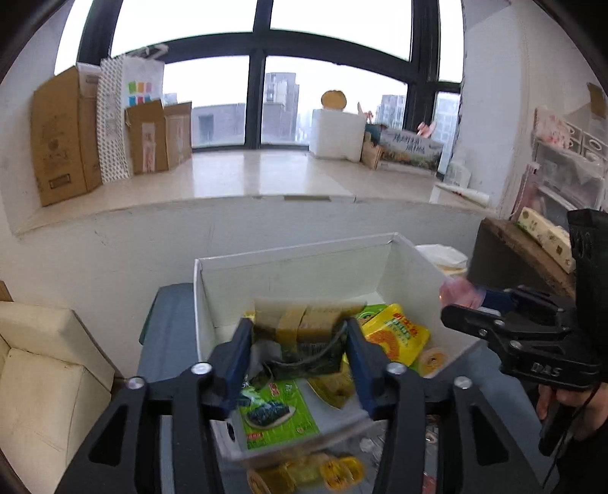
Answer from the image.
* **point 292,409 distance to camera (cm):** 21.4
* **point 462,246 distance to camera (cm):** 58.7
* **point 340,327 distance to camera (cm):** 10.7
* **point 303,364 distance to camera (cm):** 10.6
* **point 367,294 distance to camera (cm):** 39.0
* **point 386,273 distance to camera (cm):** 36.7
